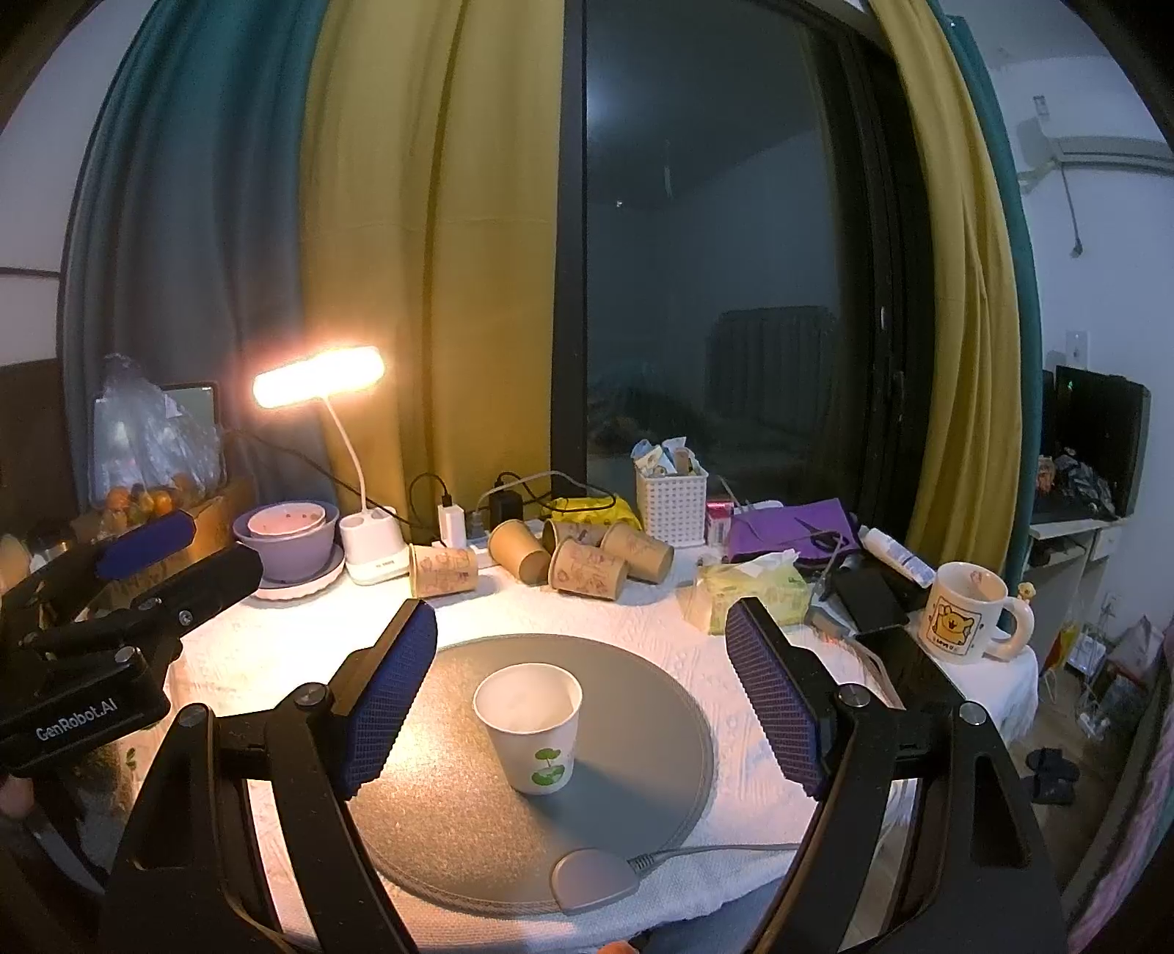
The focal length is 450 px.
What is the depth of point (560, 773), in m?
0.268
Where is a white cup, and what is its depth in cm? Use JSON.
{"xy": [527, 704], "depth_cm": 30.6}
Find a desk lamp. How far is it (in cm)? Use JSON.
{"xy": [373, 541], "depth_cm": 60.8}
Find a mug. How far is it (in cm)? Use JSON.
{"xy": [963, 597], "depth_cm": 32.5}
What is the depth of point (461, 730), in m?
0.333
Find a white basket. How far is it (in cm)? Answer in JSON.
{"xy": [670, 505], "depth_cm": 66.9}
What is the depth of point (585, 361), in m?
0.736
